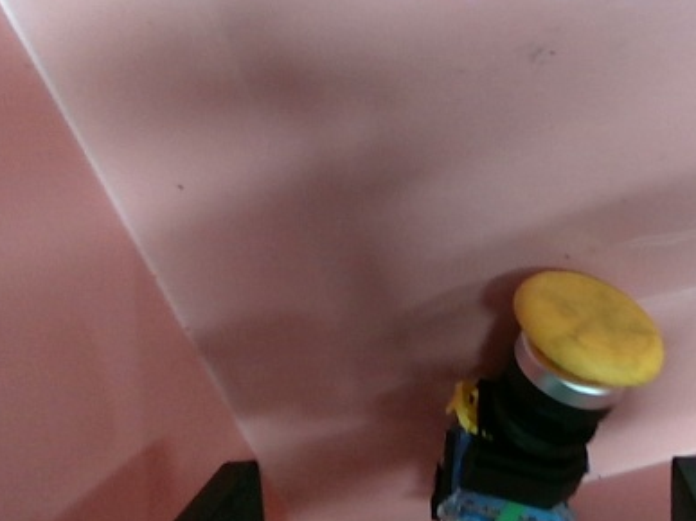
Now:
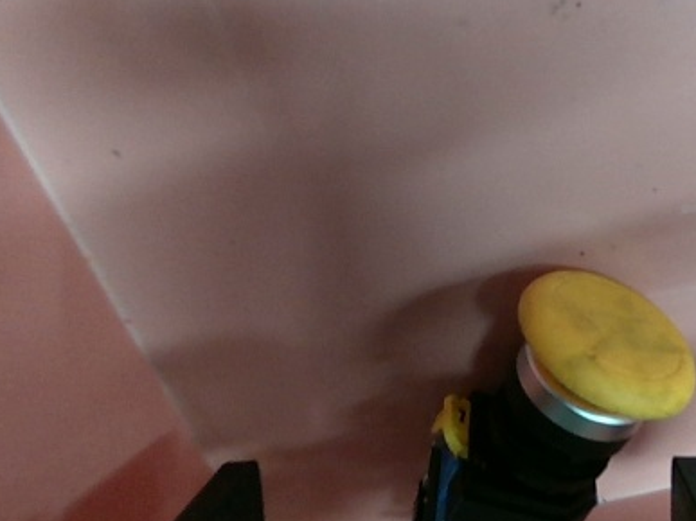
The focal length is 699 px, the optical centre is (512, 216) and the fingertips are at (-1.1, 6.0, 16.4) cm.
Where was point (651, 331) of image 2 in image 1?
[626, 317]
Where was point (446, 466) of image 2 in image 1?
[459, 442]
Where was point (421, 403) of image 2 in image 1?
[437, 392]
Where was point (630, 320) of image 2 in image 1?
[607, 308]
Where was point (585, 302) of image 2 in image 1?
[568, 294]
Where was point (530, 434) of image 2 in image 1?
[528, 408]
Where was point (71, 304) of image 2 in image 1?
[142, 314]
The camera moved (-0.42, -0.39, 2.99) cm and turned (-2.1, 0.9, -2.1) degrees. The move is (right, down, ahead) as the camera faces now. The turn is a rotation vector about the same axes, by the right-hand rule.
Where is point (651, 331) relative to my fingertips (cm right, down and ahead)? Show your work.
In image 1: (626, 317)
Lens distortion: small
With the camera's turn undone = (626, 317) rotated by (2.1, -0.9, 2.1) degrees = (611, 295)
Parallax in x = 611 - 651 = -40 px
Pixels from centre = 611 - 512 = 99 px
Depth = (focal length * move right - pixels from centre * move ahead) / parallax = (699 * (-0.42) - 99 * 2.99) / (-40) = (-293.58 - 296.01) / (-40) = -589.59 / (-40) = 14.7 cm
Right of the camera = (x - centre x) * depth / focal length = (651 - 512) * 14.7 / 699 = 2.9 cm
Down from the camera = (y - centre y) * depth / focal length = (331 - 216) * 14.7 / 699 = 2.4 cm
Offset = (right, down, depth) - fingertips = (2.9, 2.4, 14.7) - (-1.1, 6.0, 16.4) = (4.0, -3.6, -1.7) cm
If I closed now, would that point be between the fingertips? no
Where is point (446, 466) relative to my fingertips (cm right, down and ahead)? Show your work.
In image 1: (459, 442)
Lens distortion: small
With the camera's turn undone = (459, 442) rotated by (2.1, -0.9, 2.1) degrees = (441, 412)
Parallax in y = 412 - 466 = -54 px
Pixels from centre = 412 - 216 = 196 px
Depth = (focal length * move down - pixels from centre * move ahead) / parallax = (699 * (-0.39) - 196 * 2.99) / (-54) = (-272.61 - 586.04) / (-54) = -858.65 / (-54) = 15.9 cm
Right of the camera = (x - centre x) * depth / focal length = (446 - 512) * 15.9 / 699 = -1.5 cm
Down from the camera = (y - centre y) * depth / focal length = (466 - 216) * 15.9 / 699 = 5.7 cm
Offset = (right, down, depth) - fingertips = (-1.5, 5.7, 15.9) - (-1.1, 6.0, 16.4) = (-0.4, -0.3, -0.5) cm
If I closed now, would that point be between the fingertips? yes
